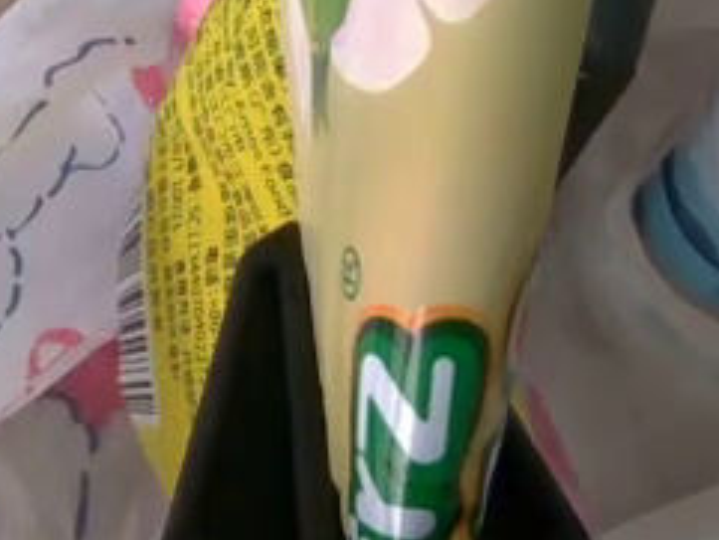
How far is point [249, 207] from me, looking through this camera (millimeters)? Leave out the unit. 117
does point [189, 383] exceed 300 millimetres in distance from the camera
(yes/no) no
How far away from the viewer does point [589, 329] sit (millimeters)? Leave out the unit. 236
